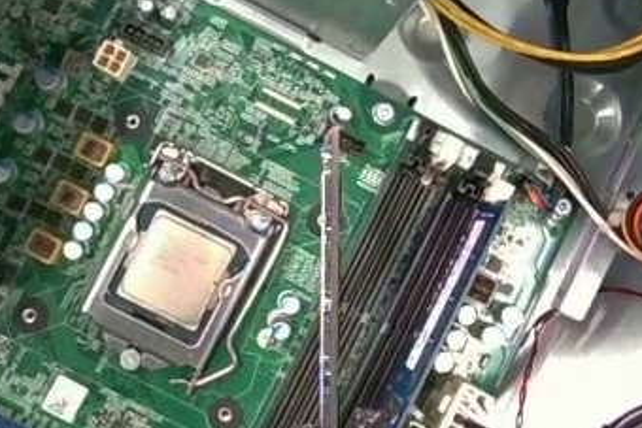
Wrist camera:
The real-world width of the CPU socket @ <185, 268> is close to 5.0 centimetres.
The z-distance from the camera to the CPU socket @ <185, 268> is 25.5 centimetres.
